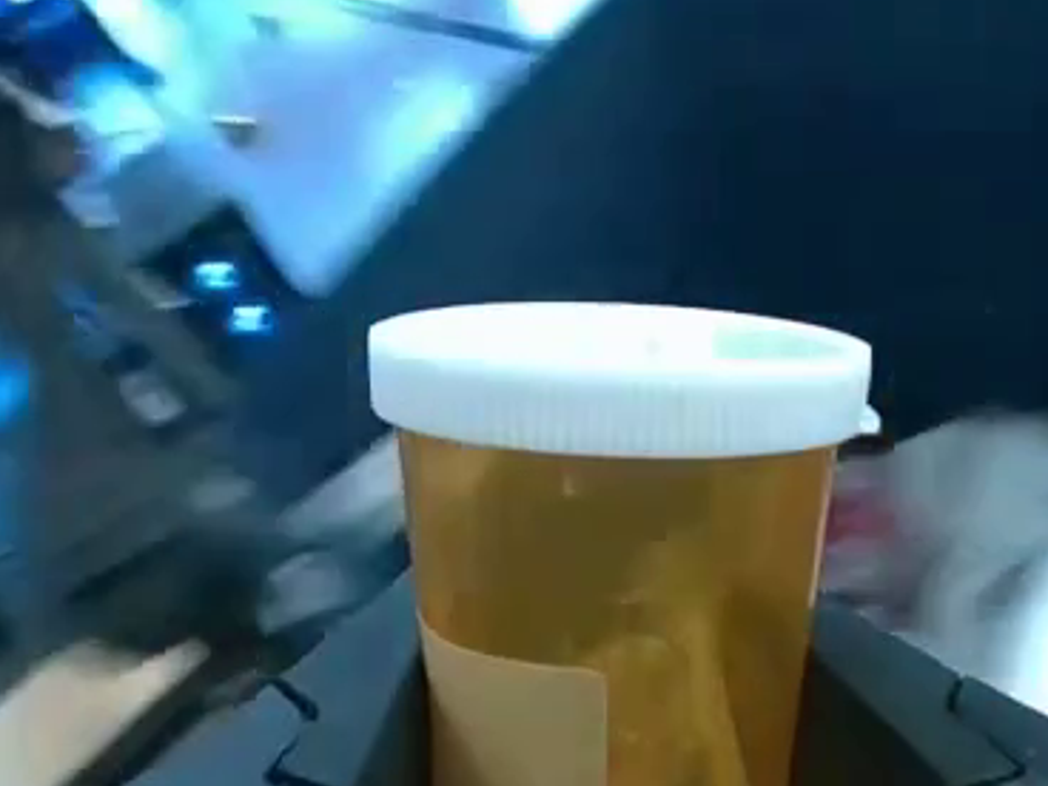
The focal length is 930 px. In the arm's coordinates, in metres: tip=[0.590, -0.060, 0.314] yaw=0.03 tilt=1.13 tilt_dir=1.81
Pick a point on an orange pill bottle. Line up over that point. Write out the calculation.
Orange pill bottle: at (619, 633)
Spot straight below the gripper: (617, 619)
Gap right in the picture ≈ 0.009 m
Gap up in the picture ≈ -0.021 m
Picture right, in the arm's axes = (cos(yaw), sin(yaw)) = (cos(0.03), sin(0.03)) = (1.000, 0.030)
Picture up, in the arm's axes = (-sin(yaw), cos(yaw)) = (-0.030, 1.000)
Move = gap right × picture right + gap up × picture up = 0.009 × (1.000, 0.030) + (-0.021) × (-0.030, 1.000) = (0.010, -0.021) m
New position = tip + move = (0.590, -0.060) + (0.010, -0.021) = (0.600, -0.081) m
Distance to move = √(0.010² + (-0.021)²) = 0.023 m
Lined up before moving (within 0.02 m)? 0.023 ≥ 0.02, so no
